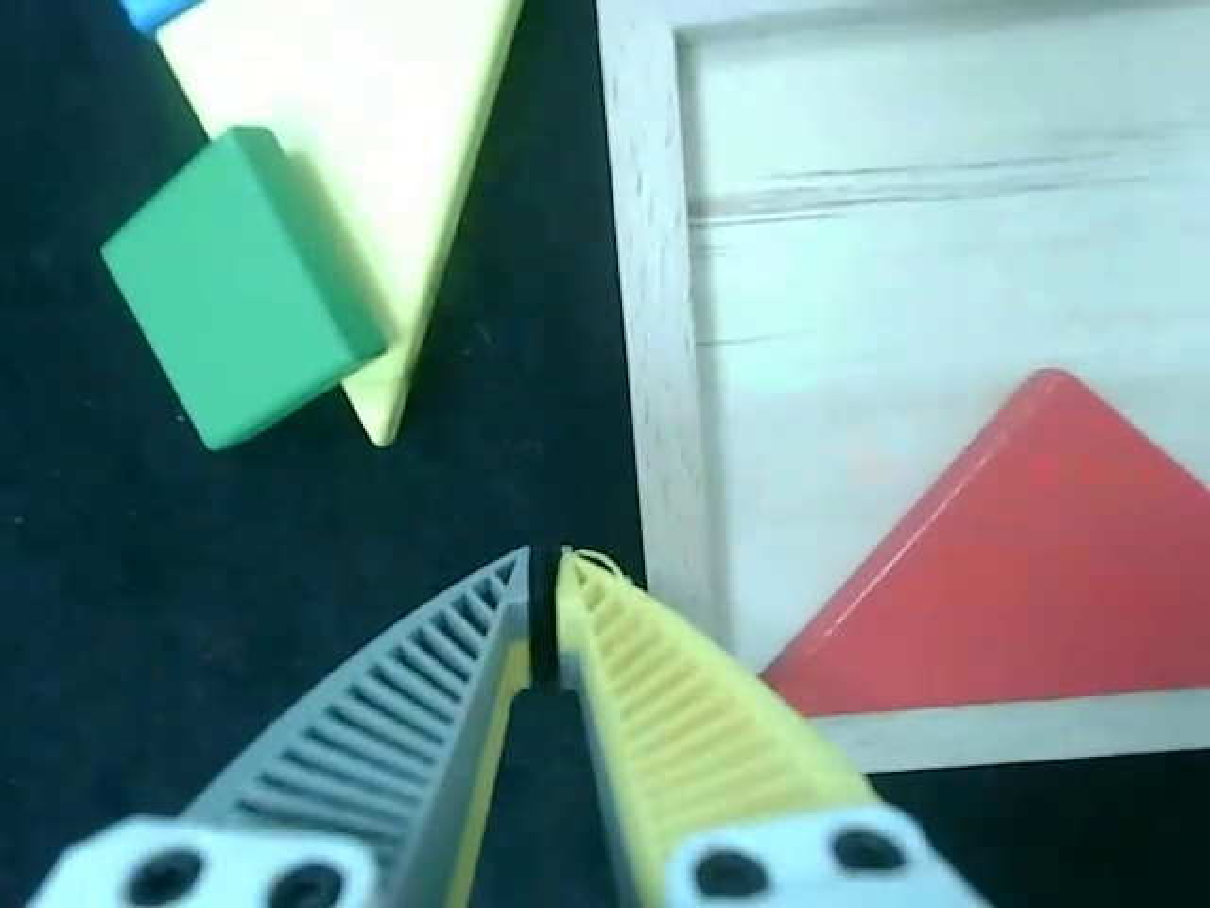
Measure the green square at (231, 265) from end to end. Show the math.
Real size ≈ 3.5 cm
Endpoints: (177, 175), (312, 400)
Size in pixels = √((312 − 177)² + (400 − 175)²) = 262 px
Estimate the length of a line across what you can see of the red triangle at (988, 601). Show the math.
Real size ≈ 4.0 cm
Endpoints: (976, 435), (996, 701)
Size in pixels = √((996 − 976)² + (701 − 435)²) = 267 px
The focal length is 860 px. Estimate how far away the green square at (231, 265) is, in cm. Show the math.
Depth = focal length × real size ÷ size in pixels = 860 × 3.5 ÷ 262 = 11.5 cm
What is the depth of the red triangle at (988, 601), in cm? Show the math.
Depth = focal length × real size ÷ size in pixels = 860 × 4.0 ÷ 267 = 12.9 cm
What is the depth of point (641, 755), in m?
0.088
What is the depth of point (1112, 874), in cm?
13.8
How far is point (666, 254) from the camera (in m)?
0.126
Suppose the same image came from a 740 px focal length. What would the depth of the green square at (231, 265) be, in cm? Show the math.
Depth = focal length × real size ÷ size in pixels = 740 × 3.5 ÷ 262 = 9.9 cm
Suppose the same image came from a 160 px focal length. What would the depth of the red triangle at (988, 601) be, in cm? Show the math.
Depth = focal length × real size ÷ size in pixels = 160 × 4.0 ÷ 267 = 2.4 cm
